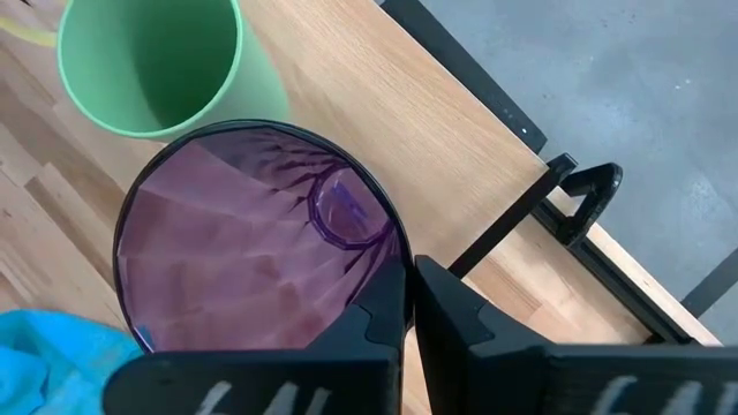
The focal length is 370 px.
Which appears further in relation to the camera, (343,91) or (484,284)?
(484,284)

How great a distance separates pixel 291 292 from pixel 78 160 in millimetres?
460

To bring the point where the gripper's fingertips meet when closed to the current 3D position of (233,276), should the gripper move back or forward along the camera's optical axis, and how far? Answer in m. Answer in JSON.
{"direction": "forward", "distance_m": 0.029}

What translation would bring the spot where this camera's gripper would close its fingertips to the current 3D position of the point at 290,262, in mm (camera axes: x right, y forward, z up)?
(-44, 33, -2)

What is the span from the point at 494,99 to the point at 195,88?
65.7 cm

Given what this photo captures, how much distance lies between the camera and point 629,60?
1198 millimetres

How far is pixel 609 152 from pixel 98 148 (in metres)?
1.31

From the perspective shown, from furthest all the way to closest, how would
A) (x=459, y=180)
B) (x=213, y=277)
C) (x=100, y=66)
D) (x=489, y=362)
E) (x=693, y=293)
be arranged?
(x=693, y=293) → (x=459, y=180) → (x=100, y=66) → (x=213, y=277) → (x=489, y=362)

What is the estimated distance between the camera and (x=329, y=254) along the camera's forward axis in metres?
0.14

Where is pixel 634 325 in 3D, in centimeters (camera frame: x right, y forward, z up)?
(27.9, 40.0, -12.7)

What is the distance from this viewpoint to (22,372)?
0.41 m

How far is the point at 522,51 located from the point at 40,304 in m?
1.34

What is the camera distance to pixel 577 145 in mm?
1193

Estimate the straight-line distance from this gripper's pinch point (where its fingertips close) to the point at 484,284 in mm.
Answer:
330

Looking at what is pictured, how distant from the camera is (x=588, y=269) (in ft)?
1.31

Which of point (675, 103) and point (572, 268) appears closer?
point (572, 268)

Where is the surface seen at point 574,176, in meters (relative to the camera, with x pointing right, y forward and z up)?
(0.231, 0.433, 0.036)

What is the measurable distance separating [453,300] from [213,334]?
95 mm

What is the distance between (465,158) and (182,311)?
207 millimetres

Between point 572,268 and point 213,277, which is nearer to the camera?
point 213,277

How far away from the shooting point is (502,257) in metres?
0.41

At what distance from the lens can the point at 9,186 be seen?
0.45m

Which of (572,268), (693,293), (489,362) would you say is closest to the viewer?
(489,362)

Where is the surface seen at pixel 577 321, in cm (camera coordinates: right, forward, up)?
(21.9, 40.6, -12.4)

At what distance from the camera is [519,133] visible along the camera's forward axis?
30.30 inches

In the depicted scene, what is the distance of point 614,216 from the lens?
117.3 cm

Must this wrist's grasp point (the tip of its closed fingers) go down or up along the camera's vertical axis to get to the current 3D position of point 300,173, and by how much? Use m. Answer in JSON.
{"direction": "up", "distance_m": 0.031}
